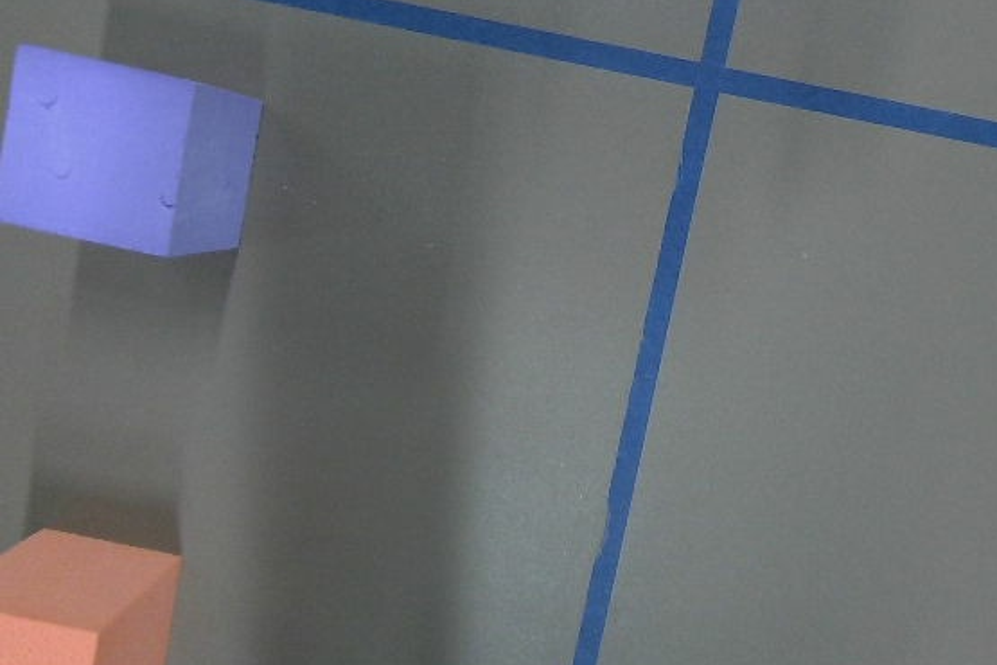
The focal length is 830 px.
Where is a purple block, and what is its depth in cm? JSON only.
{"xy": [126, 157], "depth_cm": 27.6}
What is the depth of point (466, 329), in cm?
34.3
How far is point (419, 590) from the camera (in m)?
0.355
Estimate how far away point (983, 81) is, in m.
0.332
